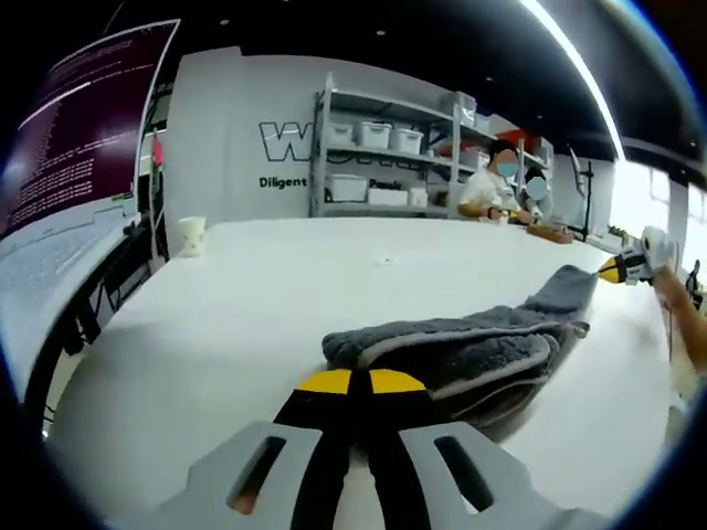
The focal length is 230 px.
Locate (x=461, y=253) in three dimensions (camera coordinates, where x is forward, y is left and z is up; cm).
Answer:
(58.0, -27.4, 3.0)

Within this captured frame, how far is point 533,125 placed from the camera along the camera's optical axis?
10.136ft

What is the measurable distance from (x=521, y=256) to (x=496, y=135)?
13.651ft

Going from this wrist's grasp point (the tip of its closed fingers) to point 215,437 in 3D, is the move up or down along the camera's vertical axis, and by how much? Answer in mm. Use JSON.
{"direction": "down", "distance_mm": 70}

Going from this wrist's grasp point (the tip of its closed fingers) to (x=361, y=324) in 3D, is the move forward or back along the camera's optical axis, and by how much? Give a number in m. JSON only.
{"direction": "forward", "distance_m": 0.141}

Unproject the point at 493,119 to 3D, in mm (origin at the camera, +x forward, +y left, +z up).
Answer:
(3177, -2499, 2676)

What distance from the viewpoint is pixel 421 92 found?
2501 mm

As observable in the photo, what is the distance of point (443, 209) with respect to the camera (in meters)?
2.522

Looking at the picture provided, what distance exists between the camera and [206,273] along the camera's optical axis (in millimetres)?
369

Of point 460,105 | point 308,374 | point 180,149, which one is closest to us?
point 308,374

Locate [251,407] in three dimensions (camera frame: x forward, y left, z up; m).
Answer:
(0.141, 0.081, -0.109)

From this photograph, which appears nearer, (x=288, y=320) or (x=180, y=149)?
(x=288, y=320)

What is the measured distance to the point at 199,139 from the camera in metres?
1.744

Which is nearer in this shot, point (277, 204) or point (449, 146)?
point (277, 204)

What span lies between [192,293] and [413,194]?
2617mm

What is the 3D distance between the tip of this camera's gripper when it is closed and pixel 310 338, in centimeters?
12.2

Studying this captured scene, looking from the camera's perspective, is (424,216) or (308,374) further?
(424,216)

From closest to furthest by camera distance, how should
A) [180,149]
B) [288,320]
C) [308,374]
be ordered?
[308,374], [288,320], [180,149]

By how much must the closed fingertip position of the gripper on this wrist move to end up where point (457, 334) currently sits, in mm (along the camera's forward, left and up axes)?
(3, -62, 9)

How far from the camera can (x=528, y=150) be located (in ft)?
11.712

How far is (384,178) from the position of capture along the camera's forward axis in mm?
2790

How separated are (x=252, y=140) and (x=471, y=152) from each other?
2.713 metres

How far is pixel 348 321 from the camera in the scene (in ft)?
0.879

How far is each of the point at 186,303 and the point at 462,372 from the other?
0.342 metres

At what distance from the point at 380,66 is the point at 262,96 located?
5.088 feet

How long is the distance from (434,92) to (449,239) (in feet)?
10.208

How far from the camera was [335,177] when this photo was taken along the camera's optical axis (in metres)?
2.195
